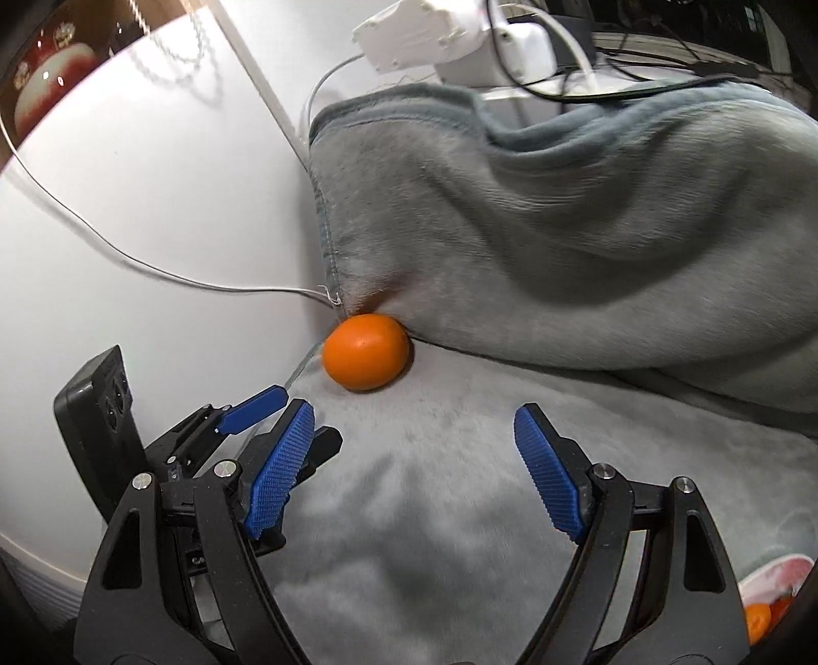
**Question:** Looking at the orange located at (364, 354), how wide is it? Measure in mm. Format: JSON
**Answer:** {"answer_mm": 73}

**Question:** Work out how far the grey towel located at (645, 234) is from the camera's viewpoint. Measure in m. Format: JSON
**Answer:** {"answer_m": 0.111}

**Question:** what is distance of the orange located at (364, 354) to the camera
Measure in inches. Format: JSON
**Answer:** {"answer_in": 9.9}

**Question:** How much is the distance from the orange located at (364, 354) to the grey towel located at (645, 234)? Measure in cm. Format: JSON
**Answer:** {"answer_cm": 21.3}

